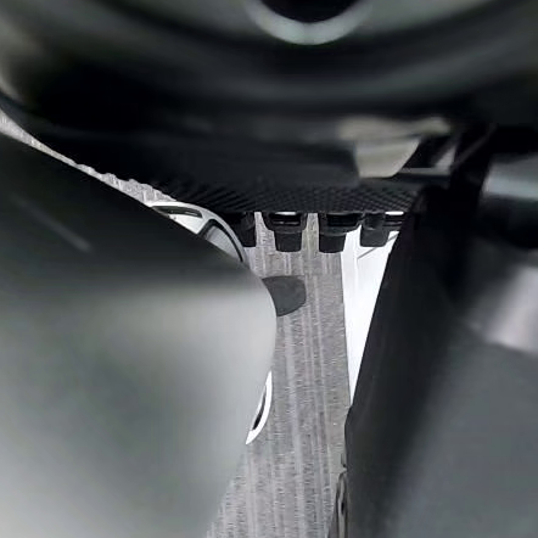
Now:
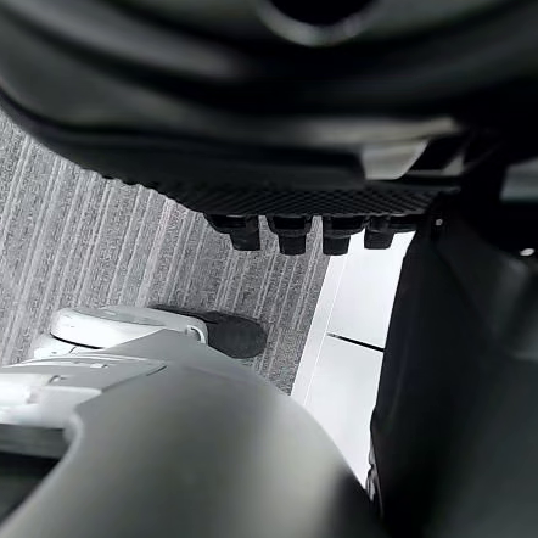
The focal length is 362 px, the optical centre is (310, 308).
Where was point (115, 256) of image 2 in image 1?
hidden
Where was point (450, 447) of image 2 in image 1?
on the gripper
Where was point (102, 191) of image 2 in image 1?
hidden
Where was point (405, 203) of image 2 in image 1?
on the gripper
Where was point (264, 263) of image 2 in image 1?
hidden
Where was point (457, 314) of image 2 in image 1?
on the gripper
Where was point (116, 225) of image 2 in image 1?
hidden
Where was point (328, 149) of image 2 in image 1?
on the gripper
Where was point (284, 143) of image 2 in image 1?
on the gripper
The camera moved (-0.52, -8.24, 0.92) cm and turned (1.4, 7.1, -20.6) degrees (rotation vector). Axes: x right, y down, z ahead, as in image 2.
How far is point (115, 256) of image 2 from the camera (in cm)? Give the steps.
Match in image 1: hidden, so can't triangulate
Depth ≈ 55.1 cm
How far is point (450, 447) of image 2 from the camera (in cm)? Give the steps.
Match in image 1: it moves with the camera, so can't triangulate
Depth ≈ 5.3 cm
